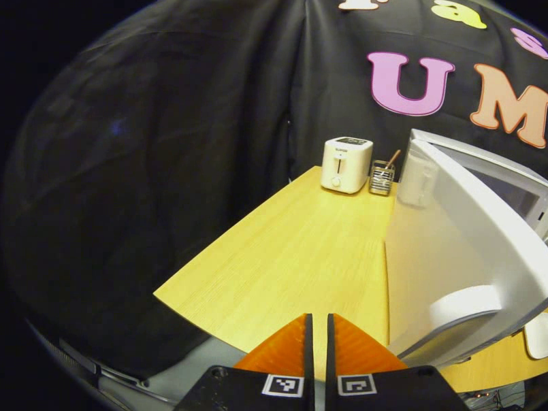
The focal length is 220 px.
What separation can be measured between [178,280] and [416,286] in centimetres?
36.9

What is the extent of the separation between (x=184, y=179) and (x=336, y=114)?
1.999 ft

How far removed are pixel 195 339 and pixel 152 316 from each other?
0.311m

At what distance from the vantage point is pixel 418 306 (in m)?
0.156

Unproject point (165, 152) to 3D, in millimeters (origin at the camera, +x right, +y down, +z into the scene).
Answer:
(-274, -151, 478)

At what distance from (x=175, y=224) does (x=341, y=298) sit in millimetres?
474

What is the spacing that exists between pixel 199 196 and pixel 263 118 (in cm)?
40.2

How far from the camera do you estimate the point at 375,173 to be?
2.007 ft

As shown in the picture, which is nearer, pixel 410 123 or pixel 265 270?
pixel 265 270

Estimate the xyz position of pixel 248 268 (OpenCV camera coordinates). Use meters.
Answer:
(-0.049, 0.125, 0.372)

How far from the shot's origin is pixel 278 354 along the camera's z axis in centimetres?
8.1

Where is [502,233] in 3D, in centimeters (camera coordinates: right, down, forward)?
(11.6, 1.3, 6.5)

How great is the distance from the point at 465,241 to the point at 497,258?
0.142 ft

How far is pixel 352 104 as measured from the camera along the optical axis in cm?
71.0

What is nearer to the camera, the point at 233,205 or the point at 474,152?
the point at 474,152

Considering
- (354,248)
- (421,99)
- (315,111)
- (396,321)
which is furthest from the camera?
(315,111)

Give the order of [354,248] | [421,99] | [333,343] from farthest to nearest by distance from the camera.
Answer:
[421,99]
[354,248]
[333,343]

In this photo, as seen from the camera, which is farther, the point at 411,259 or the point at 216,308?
the point at 216,308

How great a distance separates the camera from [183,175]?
1.783 ft

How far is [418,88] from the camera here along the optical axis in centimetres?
53.4

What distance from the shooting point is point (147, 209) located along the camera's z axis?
478mm

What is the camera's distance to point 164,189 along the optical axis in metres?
0.505

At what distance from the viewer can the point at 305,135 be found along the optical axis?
33.80 inches
